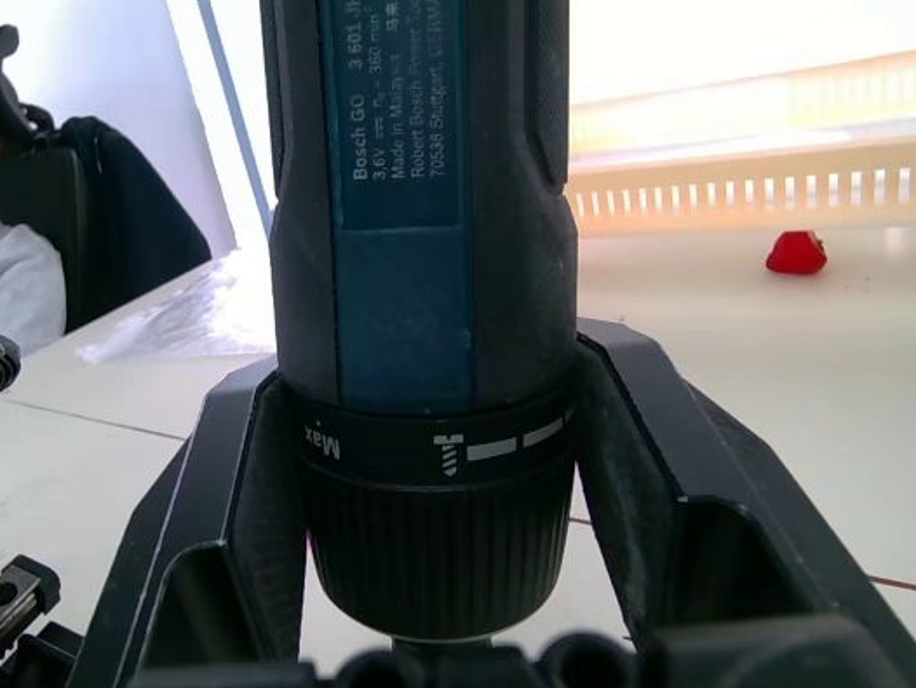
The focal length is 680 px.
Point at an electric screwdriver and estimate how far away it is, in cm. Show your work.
Position in the image: (424, 236)
Edge pixels: (274, 279), (575, 270)
Size in pixels = sqrt((575 - 274)**2 + (279 - 270)**2) = 301 px
Physical size ~ 3.4 cm
Distance from the camera = focal length * physical size / size in pixels = 680 * 3.4 / 301 = 7.7 cm
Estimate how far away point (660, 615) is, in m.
0.07
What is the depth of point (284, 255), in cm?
7.7
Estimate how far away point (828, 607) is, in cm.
5.4
